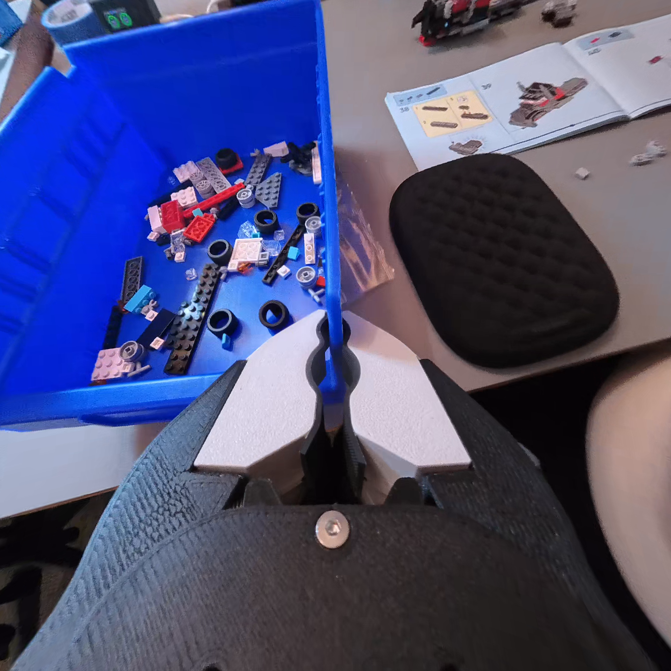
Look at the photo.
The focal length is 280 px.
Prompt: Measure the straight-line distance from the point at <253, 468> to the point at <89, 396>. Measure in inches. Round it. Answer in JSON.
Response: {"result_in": 5}

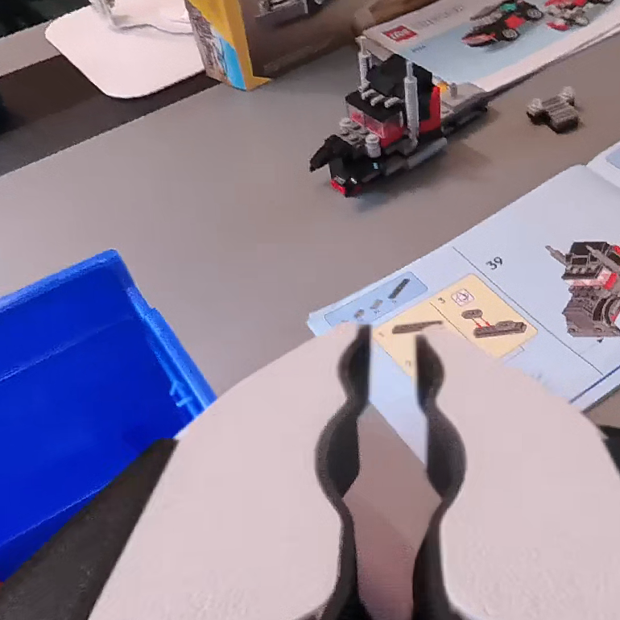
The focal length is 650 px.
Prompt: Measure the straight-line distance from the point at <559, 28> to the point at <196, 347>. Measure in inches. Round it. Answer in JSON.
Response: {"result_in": 14}

